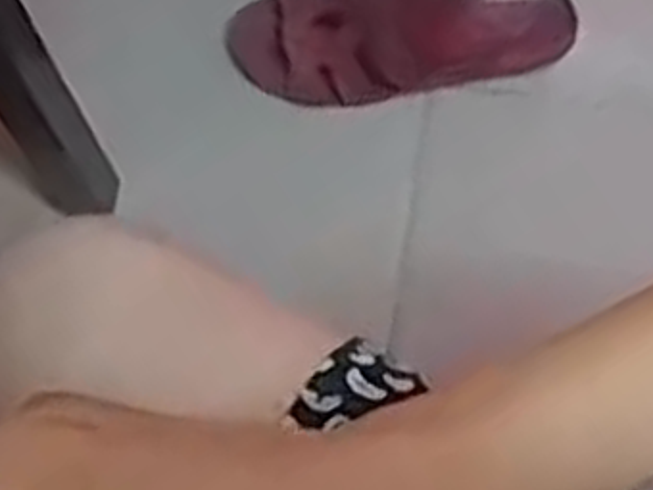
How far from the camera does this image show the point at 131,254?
501 mm

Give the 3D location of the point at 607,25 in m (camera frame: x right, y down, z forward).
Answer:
(0.217, -0.168, 1.113)

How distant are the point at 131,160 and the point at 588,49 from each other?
0.37 meters

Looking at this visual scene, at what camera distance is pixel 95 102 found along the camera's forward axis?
1.01 metres

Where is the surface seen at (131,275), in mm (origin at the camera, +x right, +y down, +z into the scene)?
(-66, 11, 498)

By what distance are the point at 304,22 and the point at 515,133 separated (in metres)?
0.17

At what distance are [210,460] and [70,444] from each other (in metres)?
0.03

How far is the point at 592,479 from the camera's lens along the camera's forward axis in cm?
33.0

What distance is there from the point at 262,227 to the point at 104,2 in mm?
190

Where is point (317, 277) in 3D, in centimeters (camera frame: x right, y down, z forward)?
(-0.5, 2.1, 91.8)

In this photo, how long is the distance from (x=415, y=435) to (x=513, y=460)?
24 millimetres

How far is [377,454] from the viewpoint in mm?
313

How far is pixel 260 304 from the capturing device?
510 millimetres

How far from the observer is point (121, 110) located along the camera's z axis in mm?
1020

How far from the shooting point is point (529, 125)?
99.7cm

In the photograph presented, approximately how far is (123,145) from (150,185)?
1.31 inches

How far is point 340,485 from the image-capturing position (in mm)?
307

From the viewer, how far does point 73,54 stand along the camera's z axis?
102.3 centimetres
